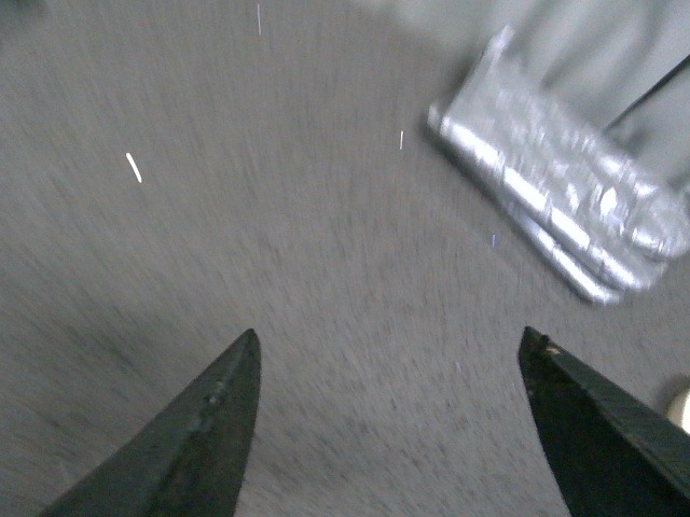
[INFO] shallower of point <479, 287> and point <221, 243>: point <221, 243>
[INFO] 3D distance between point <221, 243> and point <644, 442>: 8.6 in
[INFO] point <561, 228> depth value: 12.8 in
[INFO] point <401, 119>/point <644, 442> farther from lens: point <401, 119>
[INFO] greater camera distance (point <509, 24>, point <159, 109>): point <509, 24>
